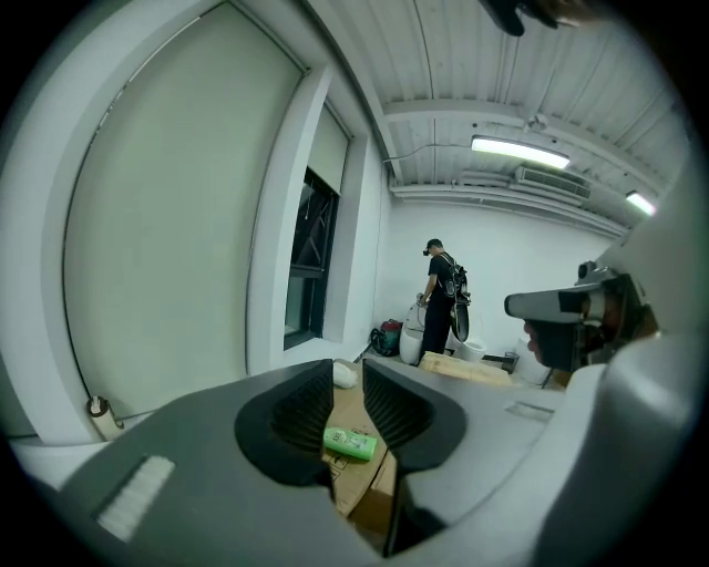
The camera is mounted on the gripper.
Could you estimate how far the person @ (443, 298) is from the camera?
5.9 ft.
Depth-wise, which is further back, point (204, 330) or point (476, 256)?
Point (476, 256).
What is the direct line distance between the person @ (443, 298) and point (245, 306)?
6.3 ft.
Give the 3D distance separating point (204, 330) and point (367, 210).
5.5 ft.
Please report the distance between the lens and point (304, 291).
5.5 ft.
Could you check if point (315, 311) is closer to the camera than 2 ft? Write 1 for yes and 0 for no.
0
